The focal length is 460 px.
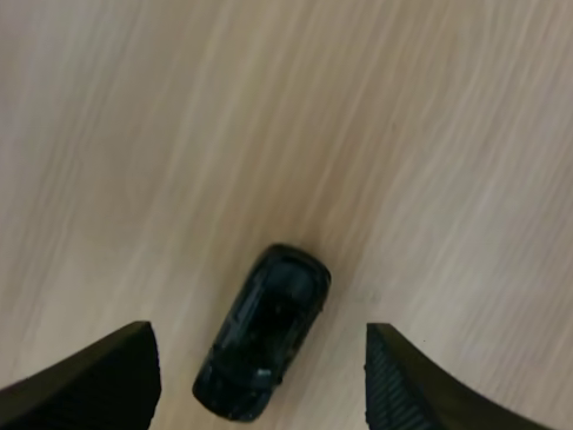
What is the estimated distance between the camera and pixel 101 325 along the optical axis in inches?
7.04

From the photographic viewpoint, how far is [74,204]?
0.17 meters

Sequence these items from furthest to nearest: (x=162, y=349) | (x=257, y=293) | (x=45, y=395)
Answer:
(x=162, y=349)
(x=257, y=293)
(x=45, y=395)

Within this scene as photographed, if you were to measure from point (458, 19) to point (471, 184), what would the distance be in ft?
0.19

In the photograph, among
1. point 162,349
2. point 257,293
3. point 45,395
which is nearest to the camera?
point 45,395

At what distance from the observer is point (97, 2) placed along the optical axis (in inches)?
6.31

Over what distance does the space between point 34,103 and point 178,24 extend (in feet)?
0.19

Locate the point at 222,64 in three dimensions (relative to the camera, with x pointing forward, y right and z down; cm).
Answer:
(16.1, -2.2, -5.3)

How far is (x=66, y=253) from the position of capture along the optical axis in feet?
0.57

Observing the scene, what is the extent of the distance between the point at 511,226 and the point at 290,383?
0.340ft

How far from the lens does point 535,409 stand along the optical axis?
0.17 meters

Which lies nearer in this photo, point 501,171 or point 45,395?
point 45,395

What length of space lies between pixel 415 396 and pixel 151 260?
120 mm

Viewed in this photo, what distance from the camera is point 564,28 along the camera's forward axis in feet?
0.50

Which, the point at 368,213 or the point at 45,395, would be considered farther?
the point at 368,213

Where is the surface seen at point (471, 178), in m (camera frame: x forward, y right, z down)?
(0.162, 0.067, -0.013)

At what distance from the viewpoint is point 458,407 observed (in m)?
0.07

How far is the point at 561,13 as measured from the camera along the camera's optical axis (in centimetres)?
15.2

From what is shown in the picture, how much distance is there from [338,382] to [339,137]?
94 millimetres

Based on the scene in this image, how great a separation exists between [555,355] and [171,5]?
0.635 ft

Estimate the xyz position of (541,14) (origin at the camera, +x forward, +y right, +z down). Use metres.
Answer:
(0.152, 0.089, -0.070)

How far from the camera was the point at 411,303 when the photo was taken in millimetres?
171

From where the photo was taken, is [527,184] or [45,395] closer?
[45,395]
